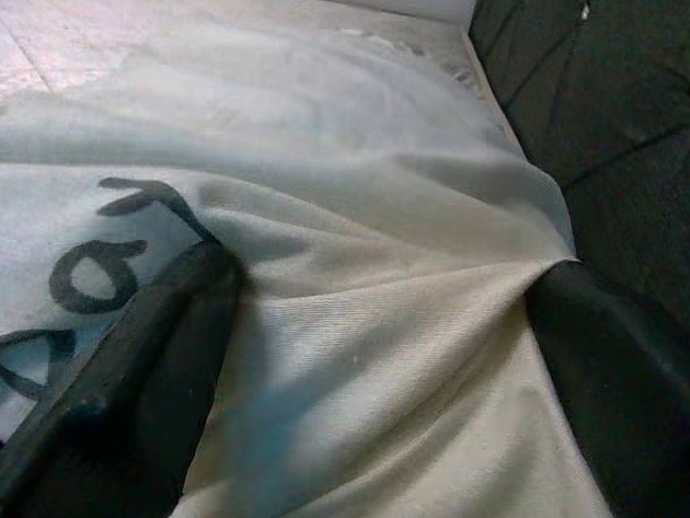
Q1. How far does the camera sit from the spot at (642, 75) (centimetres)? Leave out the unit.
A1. 40.5

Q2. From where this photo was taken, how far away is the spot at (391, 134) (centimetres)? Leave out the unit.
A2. 16.4

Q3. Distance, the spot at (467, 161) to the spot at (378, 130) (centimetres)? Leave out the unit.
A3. 3.4

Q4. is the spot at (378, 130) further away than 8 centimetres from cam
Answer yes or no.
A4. yes

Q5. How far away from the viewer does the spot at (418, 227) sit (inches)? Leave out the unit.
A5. 4.9

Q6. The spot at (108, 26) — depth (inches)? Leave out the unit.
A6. 29.6

